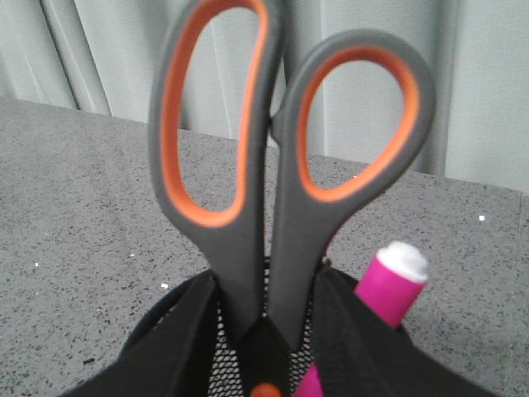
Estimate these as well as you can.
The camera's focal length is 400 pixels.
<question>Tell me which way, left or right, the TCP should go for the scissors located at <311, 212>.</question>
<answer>right</answer>
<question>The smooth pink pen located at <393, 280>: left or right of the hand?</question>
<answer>right</answer>
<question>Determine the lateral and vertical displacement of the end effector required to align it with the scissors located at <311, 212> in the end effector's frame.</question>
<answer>12 millimeters right and 23 millimeters up</answer>
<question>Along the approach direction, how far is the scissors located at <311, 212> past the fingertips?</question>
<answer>10 millimeters</answer>
